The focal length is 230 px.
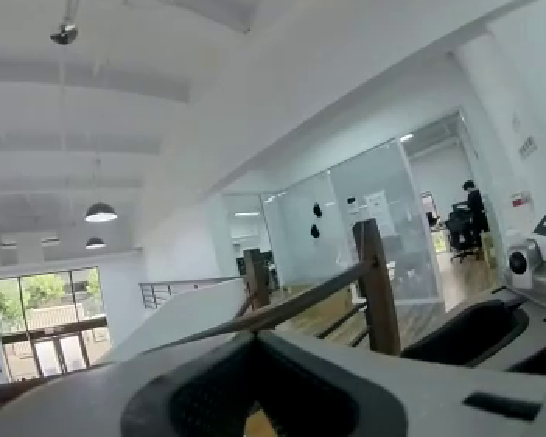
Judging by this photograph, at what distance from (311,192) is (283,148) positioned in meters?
2.126

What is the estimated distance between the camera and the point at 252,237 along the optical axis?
15.721 ft

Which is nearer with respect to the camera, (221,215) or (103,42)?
(103,42)

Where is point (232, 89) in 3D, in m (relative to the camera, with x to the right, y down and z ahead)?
(-0.458, -1.541, 2.550)

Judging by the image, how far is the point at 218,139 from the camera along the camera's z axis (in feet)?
9.206

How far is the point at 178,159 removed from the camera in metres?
3.653

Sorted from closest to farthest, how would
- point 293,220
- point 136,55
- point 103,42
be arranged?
point 103,42, point 136,55, point 293,220

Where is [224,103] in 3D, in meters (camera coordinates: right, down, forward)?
(-0.574, -1.423, 2.670)

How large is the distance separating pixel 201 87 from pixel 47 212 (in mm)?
5260

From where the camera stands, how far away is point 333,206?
4063 millimetres

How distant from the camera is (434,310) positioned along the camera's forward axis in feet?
9.020

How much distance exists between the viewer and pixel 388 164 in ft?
11.080

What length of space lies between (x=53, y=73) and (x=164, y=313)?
318.0cm

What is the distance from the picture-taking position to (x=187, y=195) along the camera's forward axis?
346.2 centimetres

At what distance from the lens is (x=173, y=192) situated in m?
3.837

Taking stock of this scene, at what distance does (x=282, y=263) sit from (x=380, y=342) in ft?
10.387

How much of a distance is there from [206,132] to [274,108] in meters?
1.283

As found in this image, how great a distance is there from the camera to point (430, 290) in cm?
306.2

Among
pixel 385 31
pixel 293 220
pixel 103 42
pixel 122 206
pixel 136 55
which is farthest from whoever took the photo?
pixel 122 206

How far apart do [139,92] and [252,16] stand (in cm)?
182.4

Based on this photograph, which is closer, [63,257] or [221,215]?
[221,215]

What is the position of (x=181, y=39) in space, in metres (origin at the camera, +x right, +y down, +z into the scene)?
(-1.042, -2.136, 2.246)

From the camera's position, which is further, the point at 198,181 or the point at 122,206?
the point at 122,206
